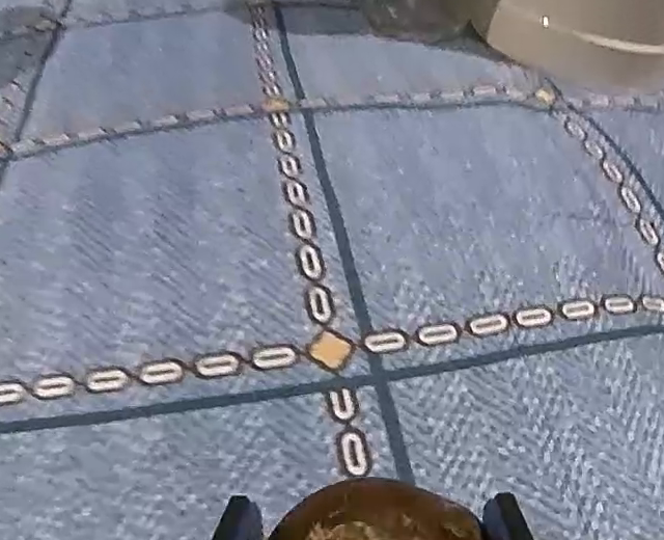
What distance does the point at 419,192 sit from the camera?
0.739ft

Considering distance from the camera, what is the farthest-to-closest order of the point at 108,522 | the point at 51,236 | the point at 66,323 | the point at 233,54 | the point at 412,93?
the point at 233,54, the point at 412,93, the point at 51,236, the point at 66,323, the point at 108,522

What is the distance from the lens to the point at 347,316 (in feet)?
0.613

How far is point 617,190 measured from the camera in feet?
0.762

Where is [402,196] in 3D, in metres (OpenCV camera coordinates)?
(0.024, -0.026, 0.224)

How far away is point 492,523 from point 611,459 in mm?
68

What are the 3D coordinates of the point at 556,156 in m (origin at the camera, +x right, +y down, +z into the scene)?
(0.090, -0.048, 0.246)

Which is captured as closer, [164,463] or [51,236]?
[164,463]

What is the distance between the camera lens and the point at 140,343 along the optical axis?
178 mm

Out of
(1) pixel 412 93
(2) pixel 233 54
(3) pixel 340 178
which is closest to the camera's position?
(3) pixel 340 178

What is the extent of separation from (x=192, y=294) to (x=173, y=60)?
0.160 metres

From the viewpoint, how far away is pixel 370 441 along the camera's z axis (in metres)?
0.159

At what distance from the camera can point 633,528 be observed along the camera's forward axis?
14.1 cm

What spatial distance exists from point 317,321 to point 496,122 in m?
0.133

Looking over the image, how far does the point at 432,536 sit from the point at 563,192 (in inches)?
6.48

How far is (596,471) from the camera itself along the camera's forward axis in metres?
0.152

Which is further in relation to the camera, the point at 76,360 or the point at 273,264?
the point at 273,264

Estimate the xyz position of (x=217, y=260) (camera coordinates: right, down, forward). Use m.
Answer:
(-0.036, -0.003, 0.200)

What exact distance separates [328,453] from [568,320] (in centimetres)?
8.6

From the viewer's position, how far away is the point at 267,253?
0.664 ft

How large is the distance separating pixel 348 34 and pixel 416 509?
280mm

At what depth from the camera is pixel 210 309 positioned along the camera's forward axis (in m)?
0.187

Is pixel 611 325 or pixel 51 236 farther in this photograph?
pixel 51 236
